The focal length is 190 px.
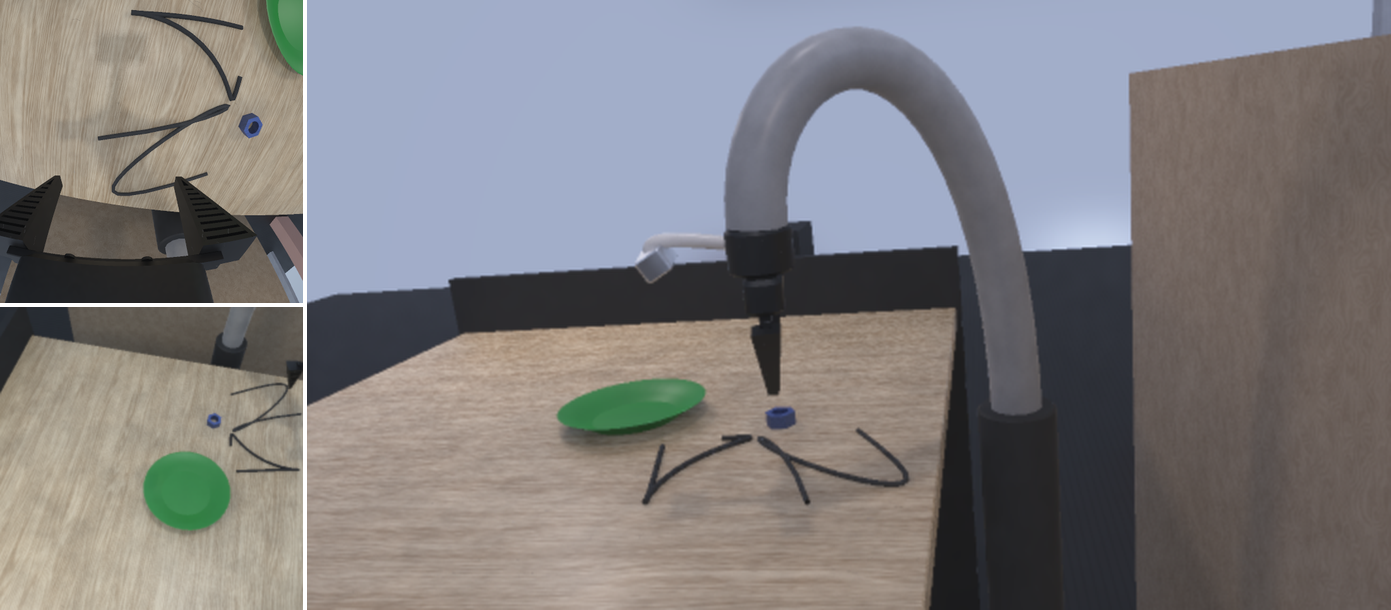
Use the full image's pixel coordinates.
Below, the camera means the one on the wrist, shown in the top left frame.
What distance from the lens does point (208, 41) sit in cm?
20.5

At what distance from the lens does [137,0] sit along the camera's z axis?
0.560 feet

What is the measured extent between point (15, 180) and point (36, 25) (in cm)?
25.2

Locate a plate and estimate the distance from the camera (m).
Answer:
(301, 34), 0.199 m

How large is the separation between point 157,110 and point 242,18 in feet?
0.588

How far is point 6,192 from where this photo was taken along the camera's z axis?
3.303 ft

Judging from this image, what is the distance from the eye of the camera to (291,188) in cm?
37.8

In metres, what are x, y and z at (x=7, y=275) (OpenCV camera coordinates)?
(-0.387, 0.346, 0.329)

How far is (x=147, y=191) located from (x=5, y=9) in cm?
34.8

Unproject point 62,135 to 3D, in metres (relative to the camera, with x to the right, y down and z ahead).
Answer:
(-0.123, -0.023, 0.241)

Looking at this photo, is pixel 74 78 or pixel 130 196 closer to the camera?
pixel 74 78

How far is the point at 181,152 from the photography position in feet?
0.919

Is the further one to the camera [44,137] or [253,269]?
[253,269]

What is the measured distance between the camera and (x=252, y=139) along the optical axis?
288 mm

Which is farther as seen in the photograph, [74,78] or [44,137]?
[44,137]

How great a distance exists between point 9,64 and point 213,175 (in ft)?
1.168

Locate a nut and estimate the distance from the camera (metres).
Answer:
[254, 125], 0.267 metres

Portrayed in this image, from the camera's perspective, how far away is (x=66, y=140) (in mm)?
246

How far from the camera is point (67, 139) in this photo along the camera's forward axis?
0.245 m
